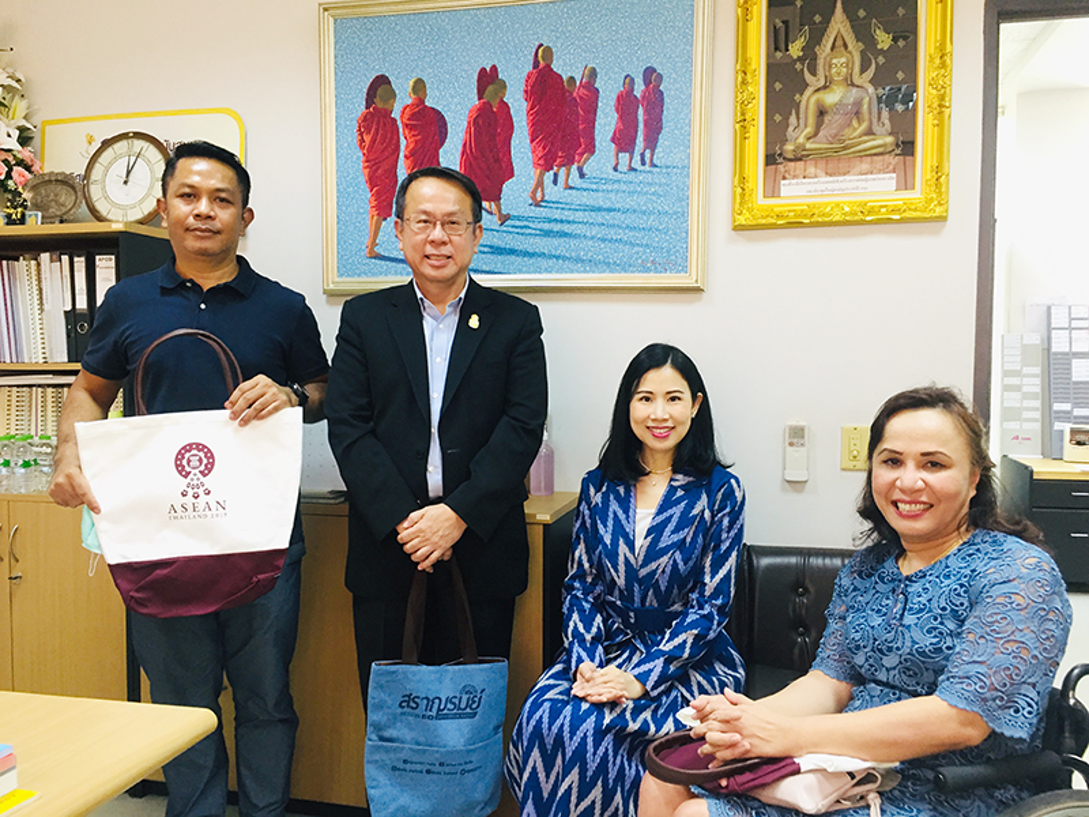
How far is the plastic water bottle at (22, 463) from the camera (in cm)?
252.0
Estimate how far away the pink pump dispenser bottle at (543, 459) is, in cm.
235.9
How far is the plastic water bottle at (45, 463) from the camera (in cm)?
252.3
